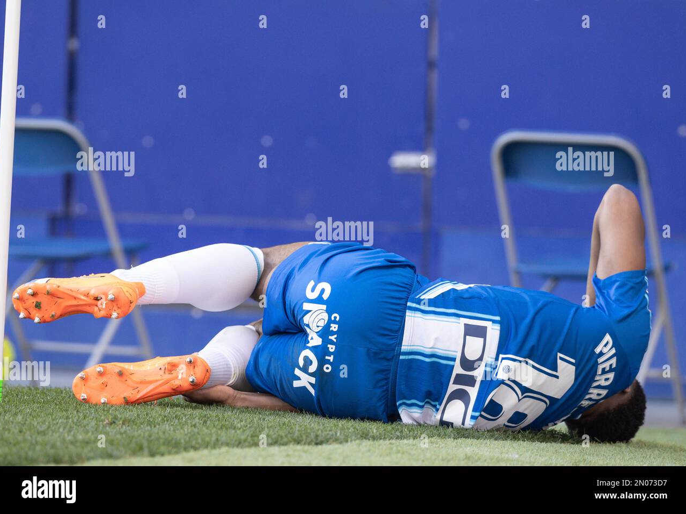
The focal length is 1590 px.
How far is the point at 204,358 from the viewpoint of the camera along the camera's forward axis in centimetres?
342

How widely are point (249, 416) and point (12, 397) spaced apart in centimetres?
57

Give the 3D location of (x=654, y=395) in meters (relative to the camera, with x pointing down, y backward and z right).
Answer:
(0.60, -6.90, 1.35)

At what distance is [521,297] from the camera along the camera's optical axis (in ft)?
10.6

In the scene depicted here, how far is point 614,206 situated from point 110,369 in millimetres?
1151

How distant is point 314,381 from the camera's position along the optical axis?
3.17 m

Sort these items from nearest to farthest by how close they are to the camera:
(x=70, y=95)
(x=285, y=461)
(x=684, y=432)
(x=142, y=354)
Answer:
(x=285, y=461)
(x=684, y=432)
(x=142, y=354)
(x=70, y=95)

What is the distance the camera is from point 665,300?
5.19 meters

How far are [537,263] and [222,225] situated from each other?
7.36 feet

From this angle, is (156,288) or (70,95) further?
(70,95)

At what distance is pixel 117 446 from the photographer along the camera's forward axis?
2362mm

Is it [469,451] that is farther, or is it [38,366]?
[38,366]

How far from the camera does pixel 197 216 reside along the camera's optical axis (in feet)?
23.6

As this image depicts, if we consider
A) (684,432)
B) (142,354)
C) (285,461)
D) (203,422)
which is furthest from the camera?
(142,354)

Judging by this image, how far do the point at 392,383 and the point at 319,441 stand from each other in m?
0.51

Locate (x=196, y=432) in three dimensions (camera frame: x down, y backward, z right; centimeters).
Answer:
(29, -263, -24)

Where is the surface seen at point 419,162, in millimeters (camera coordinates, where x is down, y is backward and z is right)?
(-419, -7050, 342)

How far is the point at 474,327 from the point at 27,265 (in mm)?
4346

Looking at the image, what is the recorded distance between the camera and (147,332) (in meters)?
7.35

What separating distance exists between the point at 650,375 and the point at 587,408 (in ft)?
7.25

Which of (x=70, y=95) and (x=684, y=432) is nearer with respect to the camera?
(x=684, y=432)

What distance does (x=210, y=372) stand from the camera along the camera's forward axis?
338 centimetres

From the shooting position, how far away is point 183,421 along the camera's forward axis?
286cm
